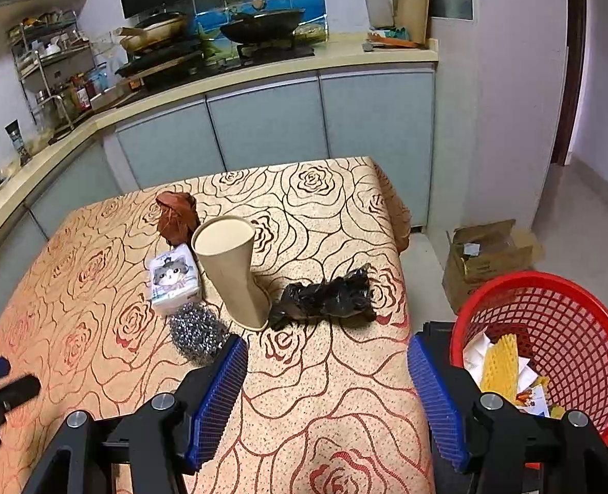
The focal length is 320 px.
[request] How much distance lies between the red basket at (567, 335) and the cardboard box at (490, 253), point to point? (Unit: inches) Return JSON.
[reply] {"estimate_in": 25.0}
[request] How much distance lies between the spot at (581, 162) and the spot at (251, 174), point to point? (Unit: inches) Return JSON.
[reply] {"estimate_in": 89.8}
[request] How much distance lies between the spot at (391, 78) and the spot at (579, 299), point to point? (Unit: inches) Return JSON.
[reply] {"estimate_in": 34.3}
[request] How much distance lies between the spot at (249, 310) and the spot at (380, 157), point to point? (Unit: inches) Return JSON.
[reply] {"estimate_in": 37.0}
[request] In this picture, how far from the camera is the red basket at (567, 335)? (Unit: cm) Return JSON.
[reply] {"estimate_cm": 26.1}
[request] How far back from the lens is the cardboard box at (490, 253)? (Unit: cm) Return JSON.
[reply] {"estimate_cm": 83.5}
